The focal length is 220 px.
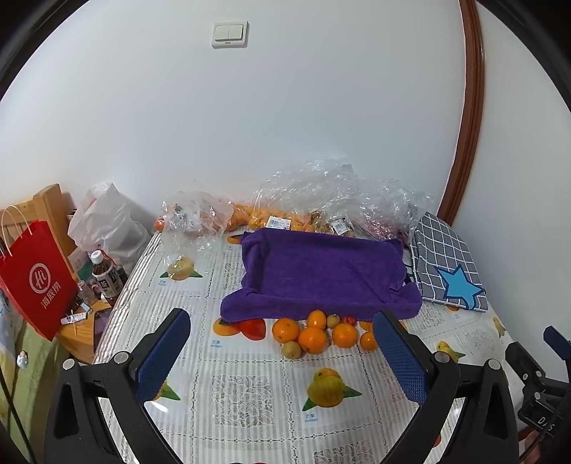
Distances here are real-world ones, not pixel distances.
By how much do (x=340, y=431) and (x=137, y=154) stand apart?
78.3 cm

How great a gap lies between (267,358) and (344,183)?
1.560ft

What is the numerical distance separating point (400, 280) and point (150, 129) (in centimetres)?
75.1

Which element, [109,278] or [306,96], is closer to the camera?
[109,278]

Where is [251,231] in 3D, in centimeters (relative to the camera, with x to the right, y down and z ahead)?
(-7.9, -3.9, 56.1)

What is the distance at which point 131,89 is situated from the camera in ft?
1.281

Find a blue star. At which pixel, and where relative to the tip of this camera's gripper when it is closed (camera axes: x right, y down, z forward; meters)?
[461, 287], offset (0.454, 0.066, 0.278)

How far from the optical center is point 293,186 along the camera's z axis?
0.570 m

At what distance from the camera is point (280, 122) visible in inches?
20.27

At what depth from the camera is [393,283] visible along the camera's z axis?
424 mm

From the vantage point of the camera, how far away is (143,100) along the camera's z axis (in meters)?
0.422

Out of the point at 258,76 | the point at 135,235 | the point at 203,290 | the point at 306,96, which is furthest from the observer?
the point at 135,235

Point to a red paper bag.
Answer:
(36, 278)

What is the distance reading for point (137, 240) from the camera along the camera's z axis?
542 mm

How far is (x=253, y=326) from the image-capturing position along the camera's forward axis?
0.332m

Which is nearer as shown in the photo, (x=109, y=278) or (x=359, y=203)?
(x=109, y=278)

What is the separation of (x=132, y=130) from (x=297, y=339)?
0.683 meters

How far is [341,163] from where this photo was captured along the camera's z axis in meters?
0.588

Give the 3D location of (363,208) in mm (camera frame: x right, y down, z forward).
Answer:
(224, -107, 567)
